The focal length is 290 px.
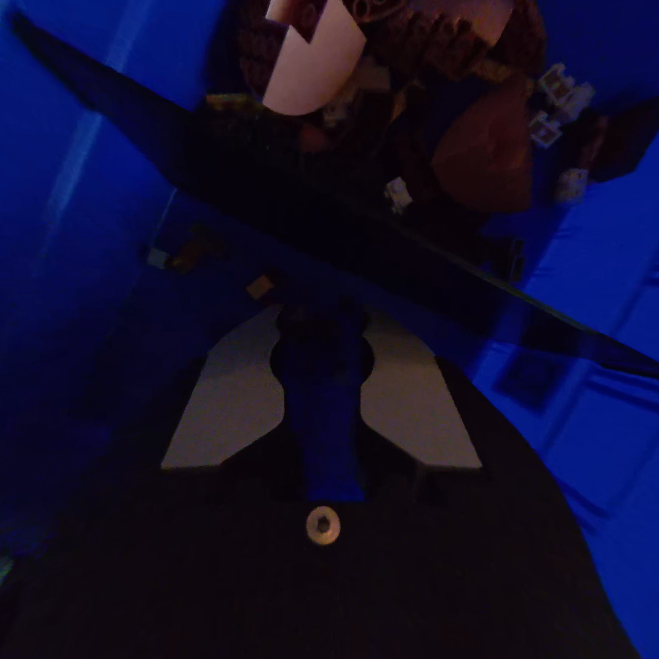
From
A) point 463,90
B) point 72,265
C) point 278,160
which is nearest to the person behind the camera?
point 278,160

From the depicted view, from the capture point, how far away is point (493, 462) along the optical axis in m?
0.064

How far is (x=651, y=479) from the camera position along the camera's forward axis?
9.3 centimetres

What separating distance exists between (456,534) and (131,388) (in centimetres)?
15.1

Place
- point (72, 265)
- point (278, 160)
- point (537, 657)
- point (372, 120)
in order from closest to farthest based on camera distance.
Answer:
point (537, 657) → point (278, 160) → point (72, 265) → point (372, 120)

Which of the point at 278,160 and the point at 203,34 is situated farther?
the point at 203,34

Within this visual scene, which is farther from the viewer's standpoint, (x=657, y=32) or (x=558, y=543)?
(x=657, y=32)

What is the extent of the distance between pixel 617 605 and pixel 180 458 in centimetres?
13.5

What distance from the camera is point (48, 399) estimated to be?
11.6 centimetres

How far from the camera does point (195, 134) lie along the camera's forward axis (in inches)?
2.66

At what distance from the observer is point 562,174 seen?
149 millimetres

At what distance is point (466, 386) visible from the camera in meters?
0.083

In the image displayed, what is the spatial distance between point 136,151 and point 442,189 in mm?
127

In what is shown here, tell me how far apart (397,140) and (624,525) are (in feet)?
0.548

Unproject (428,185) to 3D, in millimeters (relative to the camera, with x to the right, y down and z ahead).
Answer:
(47, -69, 137)

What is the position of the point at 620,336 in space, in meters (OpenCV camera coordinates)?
(0.115, 0.003, 0.115)

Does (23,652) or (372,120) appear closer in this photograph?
(23,652)

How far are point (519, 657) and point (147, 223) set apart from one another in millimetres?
160

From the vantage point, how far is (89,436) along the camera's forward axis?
0.452ft

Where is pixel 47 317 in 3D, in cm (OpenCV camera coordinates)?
(-9.7, -0.4, 9.7)

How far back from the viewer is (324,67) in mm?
108

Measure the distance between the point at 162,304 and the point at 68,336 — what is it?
0.122 ft

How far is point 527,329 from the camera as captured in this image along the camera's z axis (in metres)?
0.111
